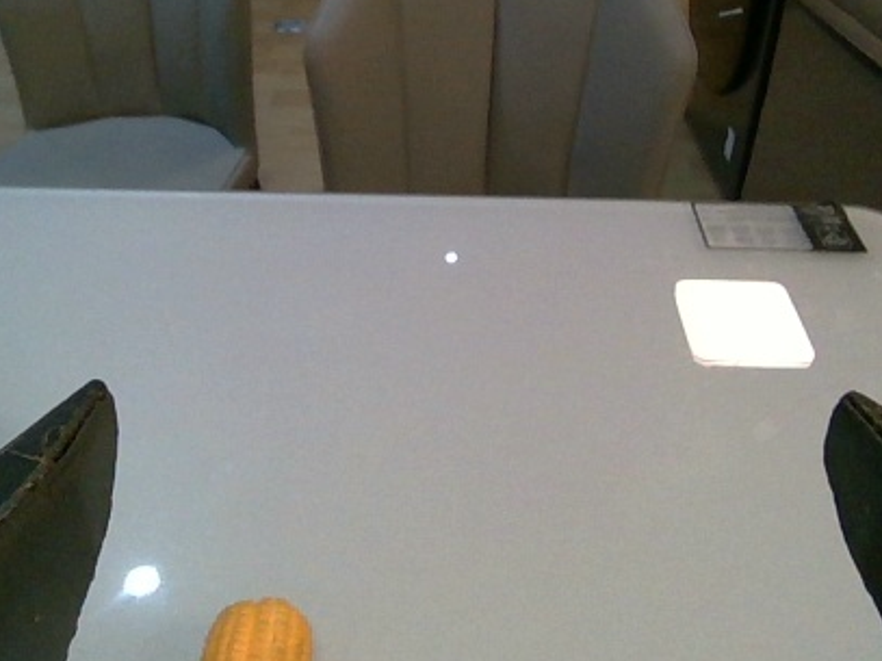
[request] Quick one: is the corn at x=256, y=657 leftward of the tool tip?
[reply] yes
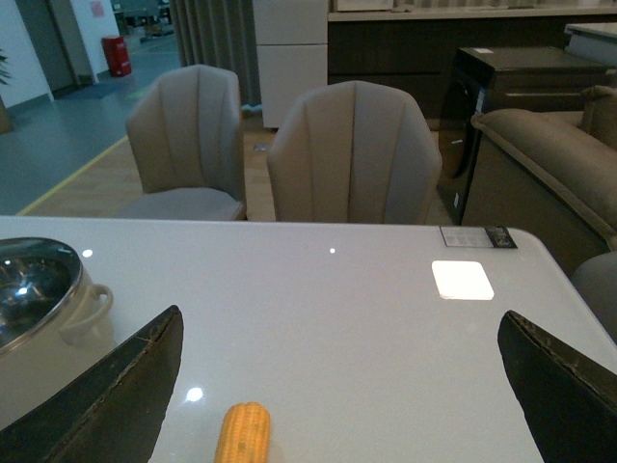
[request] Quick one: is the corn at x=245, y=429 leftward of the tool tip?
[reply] yes
